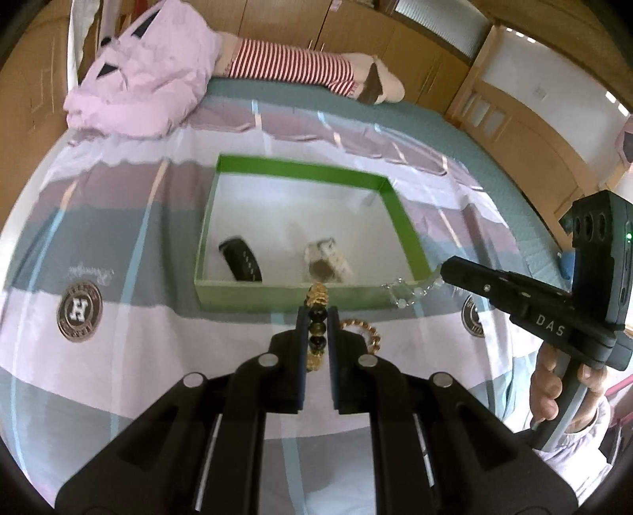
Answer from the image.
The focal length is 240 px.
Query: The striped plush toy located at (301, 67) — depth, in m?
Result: It's about 0.764m away.
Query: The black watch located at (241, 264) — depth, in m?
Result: It's about 0.243m away.
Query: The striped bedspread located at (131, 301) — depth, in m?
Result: It's about 0.220m away.
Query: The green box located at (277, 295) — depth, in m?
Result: It's about 0.234m away.
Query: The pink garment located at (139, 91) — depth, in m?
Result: It's about 0.342m away.
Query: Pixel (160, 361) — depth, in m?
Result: It's about 0.195m away.
